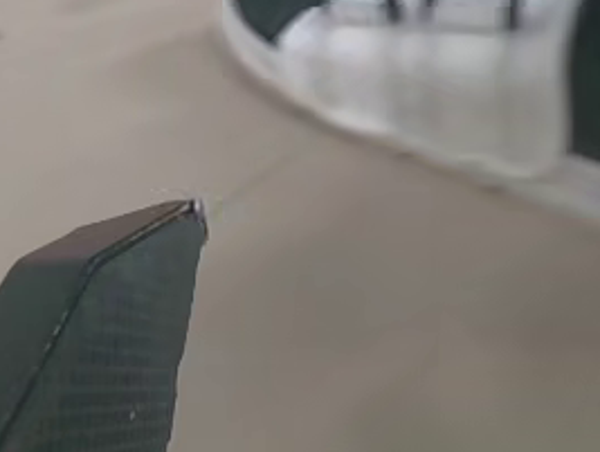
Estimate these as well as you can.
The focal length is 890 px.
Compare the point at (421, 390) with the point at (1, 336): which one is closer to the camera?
point at (1, 336)
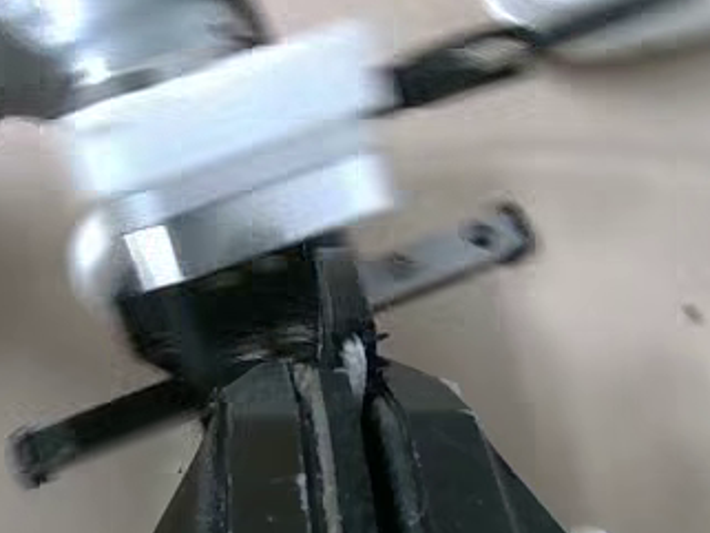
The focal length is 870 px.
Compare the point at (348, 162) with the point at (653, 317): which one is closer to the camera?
point at (348, 162)
